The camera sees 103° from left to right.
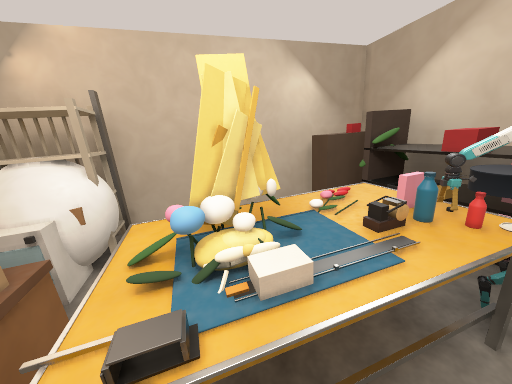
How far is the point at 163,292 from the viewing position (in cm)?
75.1

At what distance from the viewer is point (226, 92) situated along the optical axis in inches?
37.51

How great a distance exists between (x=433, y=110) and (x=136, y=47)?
3948 millimetres

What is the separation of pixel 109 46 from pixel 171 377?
3.34 meters

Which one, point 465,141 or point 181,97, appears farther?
point 181,97

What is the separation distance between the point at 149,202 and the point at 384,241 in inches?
118.13

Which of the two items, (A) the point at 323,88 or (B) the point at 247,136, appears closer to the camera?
(B) the point at 247,136

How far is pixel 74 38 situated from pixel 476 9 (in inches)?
177.01

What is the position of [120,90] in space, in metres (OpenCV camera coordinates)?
(-1.718, -1.287, 2.594)

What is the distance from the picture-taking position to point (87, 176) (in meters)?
1.97

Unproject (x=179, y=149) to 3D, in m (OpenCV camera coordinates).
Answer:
(-1.114, -0.619, 2.979)

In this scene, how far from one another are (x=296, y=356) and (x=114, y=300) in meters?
1.06

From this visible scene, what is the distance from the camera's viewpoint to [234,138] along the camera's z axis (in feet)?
3.08

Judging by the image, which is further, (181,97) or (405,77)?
(405,77)

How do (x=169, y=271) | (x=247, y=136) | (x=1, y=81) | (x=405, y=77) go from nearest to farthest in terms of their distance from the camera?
1. (x=169, y=271)
2. (x=247, y=136)
3. (x=1, y=81)
4. (x=405, y=77)

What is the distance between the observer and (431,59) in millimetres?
2691

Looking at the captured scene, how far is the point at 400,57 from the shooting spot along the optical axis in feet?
10.01

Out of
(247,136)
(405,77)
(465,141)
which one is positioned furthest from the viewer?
(405,77)

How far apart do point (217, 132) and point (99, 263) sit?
7.812 feet

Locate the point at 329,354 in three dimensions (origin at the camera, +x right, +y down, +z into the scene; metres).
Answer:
(0.434, 0.960, 1.209)

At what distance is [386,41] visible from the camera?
321.0 centimetres

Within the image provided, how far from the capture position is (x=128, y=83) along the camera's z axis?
2.60 meters

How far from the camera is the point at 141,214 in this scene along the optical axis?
3025mm
